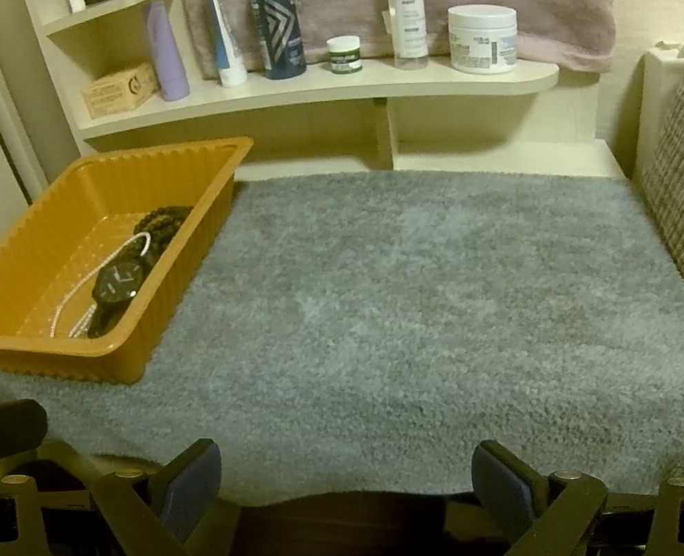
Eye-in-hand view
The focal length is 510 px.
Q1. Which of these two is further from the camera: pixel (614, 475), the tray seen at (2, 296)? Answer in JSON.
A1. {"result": "tray seen at (2, 296)"}

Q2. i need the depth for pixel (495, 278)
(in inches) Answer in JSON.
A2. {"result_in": 14.0}

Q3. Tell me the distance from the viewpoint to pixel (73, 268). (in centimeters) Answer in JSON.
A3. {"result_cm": 44.6}

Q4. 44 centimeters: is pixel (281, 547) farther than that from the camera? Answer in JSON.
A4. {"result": true}

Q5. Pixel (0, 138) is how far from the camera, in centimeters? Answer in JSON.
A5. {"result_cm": 56.4}

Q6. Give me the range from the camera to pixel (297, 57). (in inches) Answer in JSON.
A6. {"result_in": 18.5}

